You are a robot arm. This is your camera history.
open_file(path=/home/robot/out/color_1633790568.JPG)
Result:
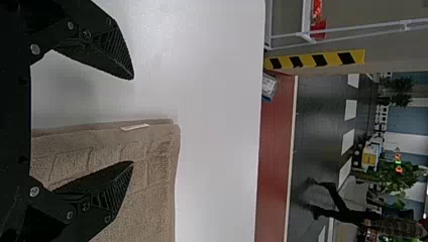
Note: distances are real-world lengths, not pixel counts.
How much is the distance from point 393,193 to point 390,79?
7.47 m
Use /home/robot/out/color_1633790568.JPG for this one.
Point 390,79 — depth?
11.71 m
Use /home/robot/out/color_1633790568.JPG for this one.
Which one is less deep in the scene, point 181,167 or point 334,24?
point 181,167
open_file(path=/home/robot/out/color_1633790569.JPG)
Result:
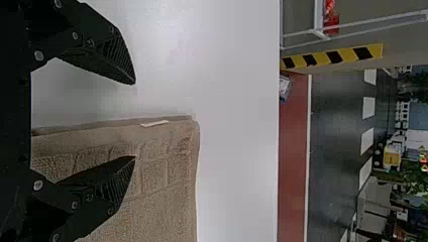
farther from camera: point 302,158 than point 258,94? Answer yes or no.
yes
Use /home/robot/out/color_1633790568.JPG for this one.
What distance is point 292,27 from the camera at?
1.83 m
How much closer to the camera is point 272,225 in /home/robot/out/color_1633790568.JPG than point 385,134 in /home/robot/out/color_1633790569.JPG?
6.45 m
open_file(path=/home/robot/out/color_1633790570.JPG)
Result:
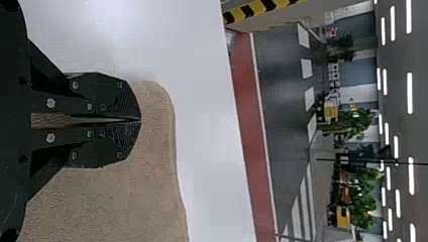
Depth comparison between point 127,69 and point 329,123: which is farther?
point 329,123
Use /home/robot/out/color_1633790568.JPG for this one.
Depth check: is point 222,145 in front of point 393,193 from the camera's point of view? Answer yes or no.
yes
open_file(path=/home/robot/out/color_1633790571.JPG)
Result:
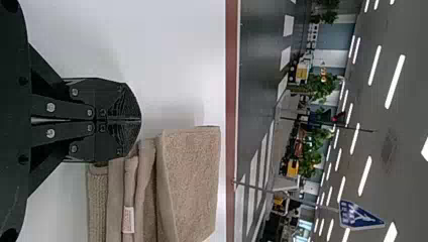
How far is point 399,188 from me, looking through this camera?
4.04 m
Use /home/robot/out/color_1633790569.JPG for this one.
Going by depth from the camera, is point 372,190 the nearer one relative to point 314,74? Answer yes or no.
no
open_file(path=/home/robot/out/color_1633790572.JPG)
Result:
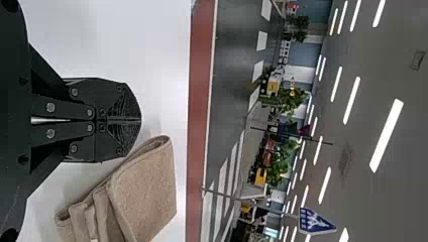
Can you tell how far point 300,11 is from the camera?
12.99 m
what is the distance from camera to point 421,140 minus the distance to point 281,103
-5.97 m
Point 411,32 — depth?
3.43 m
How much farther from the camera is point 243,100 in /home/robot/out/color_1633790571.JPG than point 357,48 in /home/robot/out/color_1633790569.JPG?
1.94 m
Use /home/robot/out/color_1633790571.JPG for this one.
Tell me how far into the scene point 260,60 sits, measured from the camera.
4.06 m
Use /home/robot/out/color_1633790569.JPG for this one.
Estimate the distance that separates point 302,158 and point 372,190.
5.34 m
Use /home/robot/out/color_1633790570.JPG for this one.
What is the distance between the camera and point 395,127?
8.55 m
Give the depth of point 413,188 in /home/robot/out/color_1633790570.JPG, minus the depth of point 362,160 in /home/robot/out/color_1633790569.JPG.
1.08 m
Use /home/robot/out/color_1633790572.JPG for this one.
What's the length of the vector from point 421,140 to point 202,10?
3.09 m
